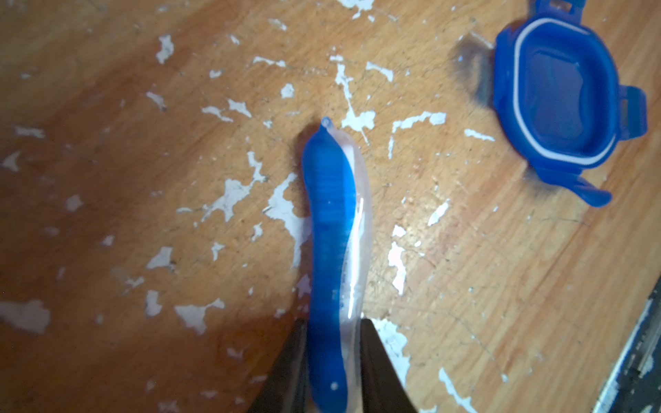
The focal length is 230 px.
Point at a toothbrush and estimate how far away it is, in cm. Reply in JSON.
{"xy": [336, 179], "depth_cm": 8.8}
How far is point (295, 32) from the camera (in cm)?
10.3
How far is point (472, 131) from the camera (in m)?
0.121
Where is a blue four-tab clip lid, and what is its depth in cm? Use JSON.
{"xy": [565, 108], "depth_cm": 13.4}
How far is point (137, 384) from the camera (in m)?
0.083
